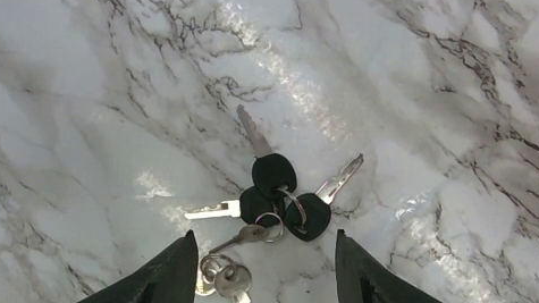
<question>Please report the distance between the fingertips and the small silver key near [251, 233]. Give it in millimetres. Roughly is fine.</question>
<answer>About 85 mm from the small silver key near [251, 233].</answer>
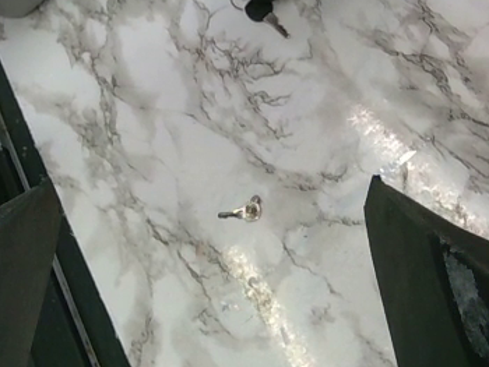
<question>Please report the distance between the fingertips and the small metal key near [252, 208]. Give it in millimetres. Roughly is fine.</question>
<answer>About 262 mm from the small metal key near [252, 208].</answer>
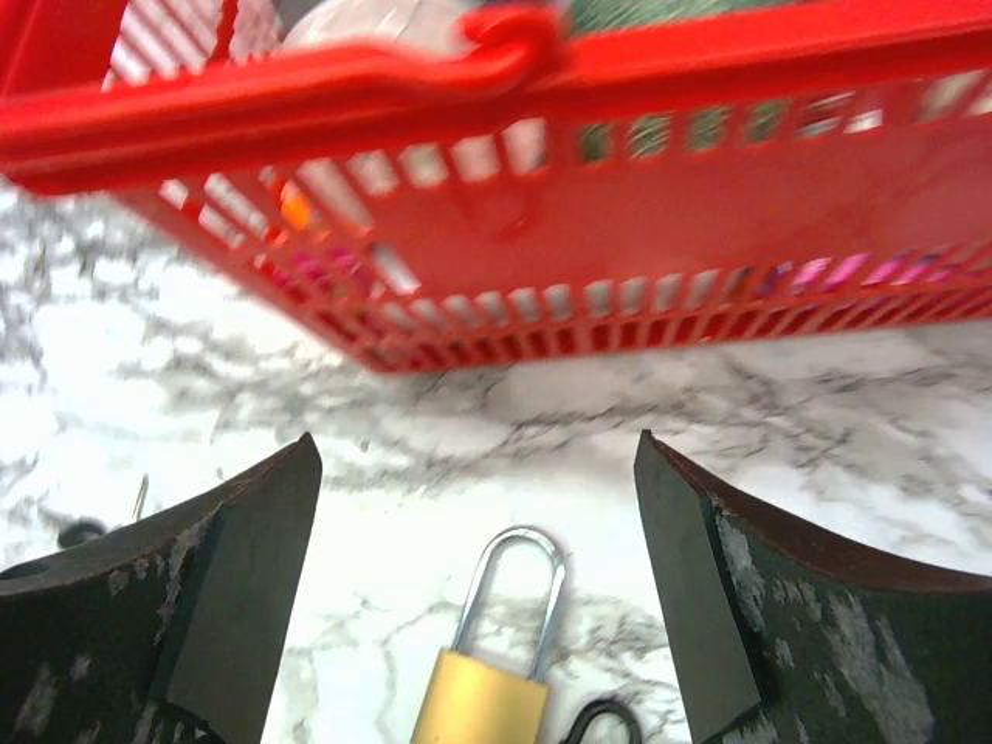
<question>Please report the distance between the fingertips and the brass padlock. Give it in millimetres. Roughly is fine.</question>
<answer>About 193 mm from the brass padlock.</answer>
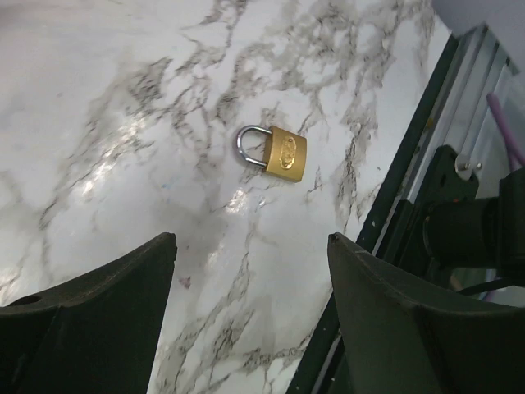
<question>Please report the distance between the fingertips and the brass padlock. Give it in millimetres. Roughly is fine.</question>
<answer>About 115 mm from the brass padlock.</answer>
